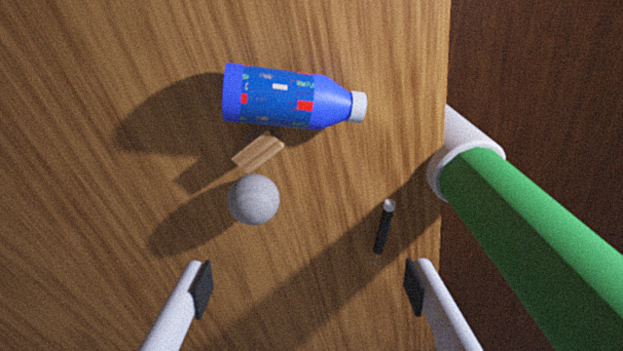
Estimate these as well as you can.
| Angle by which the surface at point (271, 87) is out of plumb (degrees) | 50 |
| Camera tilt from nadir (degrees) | 34 |
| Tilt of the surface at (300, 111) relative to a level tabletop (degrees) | 2 |
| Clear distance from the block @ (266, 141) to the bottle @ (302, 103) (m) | 0.005 |
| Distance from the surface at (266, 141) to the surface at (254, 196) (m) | 0.058 |
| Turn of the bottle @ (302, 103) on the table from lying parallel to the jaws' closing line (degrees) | 10 |
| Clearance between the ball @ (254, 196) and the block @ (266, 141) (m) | 0.007 |
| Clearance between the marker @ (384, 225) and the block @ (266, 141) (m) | 0.161 |
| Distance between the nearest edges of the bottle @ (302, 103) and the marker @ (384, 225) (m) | 0.131 |
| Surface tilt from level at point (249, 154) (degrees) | 0 |
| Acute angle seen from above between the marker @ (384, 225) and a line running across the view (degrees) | 86 |
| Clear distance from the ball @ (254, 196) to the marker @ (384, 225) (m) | 0.138 |
